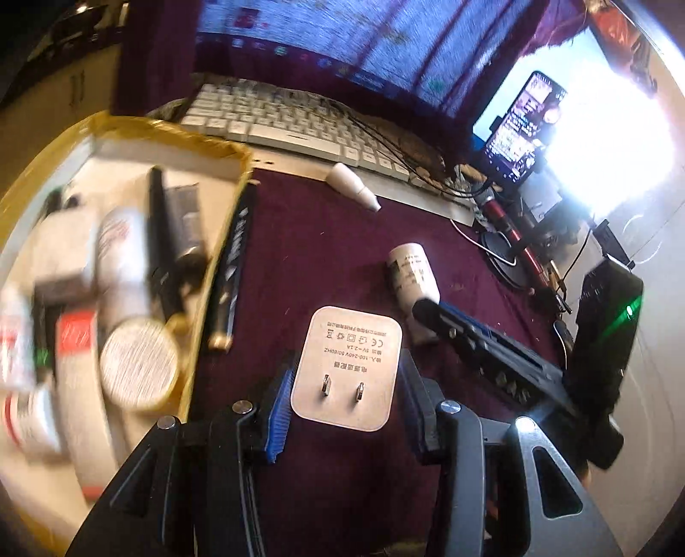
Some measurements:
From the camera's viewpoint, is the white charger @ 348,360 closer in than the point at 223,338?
Yes.
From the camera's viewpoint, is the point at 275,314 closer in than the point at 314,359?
No.
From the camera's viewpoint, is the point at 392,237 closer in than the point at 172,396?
No.
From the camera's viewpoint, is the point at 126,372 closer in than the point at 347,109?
Yes.
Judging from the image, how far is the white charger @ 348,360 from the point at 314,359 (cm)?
1.3 centimeters.
